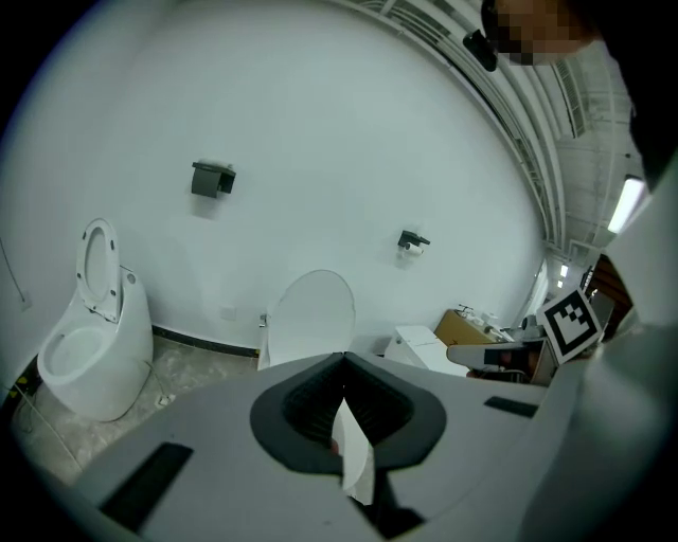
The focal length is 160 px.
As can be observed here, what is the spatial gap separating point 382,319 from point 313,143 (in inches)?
46.70

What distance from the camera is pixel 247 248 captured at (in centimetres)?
73.3

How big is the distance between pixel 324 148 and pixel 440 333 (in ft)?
5.752

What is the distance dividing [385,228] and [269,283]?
0.723 metres

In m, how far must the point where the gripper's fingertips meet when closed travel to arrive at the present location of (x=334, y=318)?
0.546

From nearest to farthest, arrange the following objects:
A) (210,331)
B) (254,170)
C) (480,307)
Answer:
(254,170) < (210,331) < (480,307)

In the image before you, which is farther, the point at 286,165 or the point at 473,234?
the point at 473,234

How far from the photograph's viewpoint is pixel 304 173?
2.240 ft

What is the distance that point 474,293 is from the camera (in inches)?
56.74

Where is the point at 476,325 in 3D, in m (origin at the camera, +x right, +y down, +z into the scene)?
(1.190, 0.464, 1.122)

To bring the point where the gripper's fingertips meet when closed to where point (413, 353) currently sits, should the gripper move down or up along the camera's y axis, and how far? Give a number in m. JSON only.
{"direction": "down", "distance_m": 0.420}

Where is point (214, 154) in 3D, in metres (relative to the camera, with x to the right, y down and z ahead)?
(-0.588, -0.555, 0.523)

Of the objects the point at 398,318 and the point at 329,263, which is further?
the point at 398,318

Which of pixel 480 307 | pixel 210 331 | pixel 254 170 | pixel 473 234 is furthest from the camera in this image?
pixel 480 307

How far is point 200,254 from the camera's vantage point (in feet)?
2.189

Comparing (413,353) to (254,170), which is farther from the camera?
(413,353)

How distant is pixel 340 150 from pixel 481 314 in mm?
2254

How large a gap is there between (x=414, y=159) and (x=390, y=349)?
48.89 inches

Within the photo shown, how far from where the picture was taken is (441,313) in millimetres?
1356

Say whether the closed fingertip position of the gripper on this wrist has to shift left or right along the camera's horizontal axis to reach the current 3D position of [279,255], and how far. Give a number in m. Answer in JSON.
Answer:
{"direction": "left", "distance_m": 0.326}

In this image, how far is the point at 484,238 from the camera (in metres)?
1.201

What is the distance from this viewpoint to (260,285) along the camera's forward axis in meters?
0.815

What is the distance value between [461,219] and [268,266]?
139.0cm

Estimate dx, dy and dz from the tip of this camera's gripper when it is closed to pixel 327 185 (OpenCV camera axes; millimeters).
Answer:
(-72, -487, 624)

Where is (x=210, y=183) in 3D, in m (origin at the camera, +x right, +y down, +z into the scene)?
(-0.544, -0.373, 0.505)

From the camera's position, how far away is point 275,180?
0.660 meters

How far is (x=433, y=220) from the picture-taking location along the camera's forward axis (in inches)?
38.23
